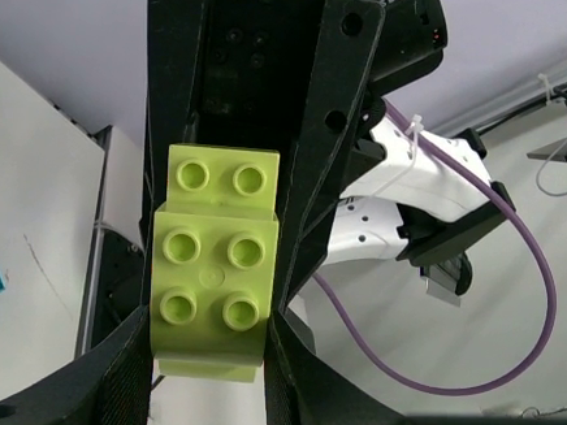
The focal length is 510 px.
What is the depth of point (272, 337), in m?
0.123
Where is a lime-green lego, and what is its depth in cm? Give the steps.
Location: (215, 226)
Edge pixels: (204, 376), (223, 148)
Size in pixels = √((223 - 204)² + (376 - 148)²) = 229 px
Physical size ≈ 6.2 cm
Distance = focal length · physical size / size in pixels = 510 · 6.2 / 229 = 13.8 cm
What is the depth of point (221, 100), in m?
0.198
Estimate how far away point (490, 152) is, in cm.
92.1
